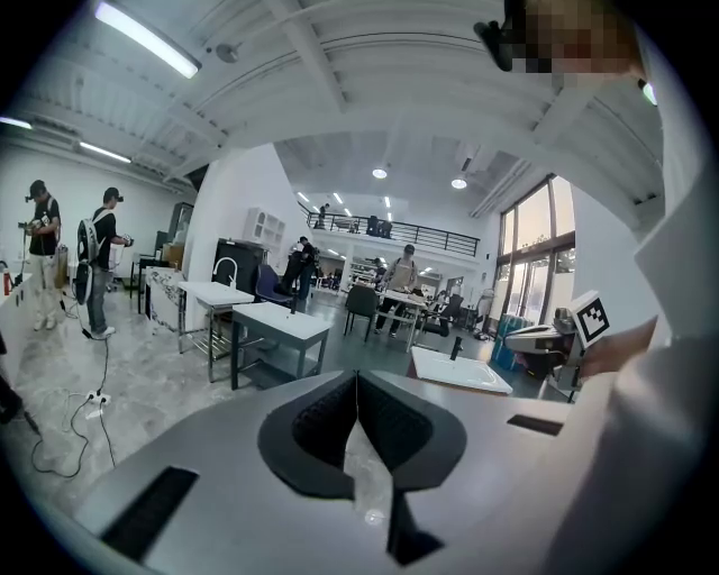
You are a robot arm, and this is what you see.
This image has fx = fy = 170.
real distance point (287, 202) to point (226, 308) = 3.71 metres
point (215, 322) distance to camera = 1.71 metres
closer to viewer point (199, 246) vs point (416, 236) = point (199, 246)
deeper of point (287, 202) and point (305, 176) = point (305, 176)
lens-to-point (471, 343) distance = 3.49 metres
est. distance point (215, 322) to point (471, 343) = 4.90 metres
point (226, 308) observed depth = 1.25 metres
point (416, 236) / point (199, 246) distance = 6.55 metres
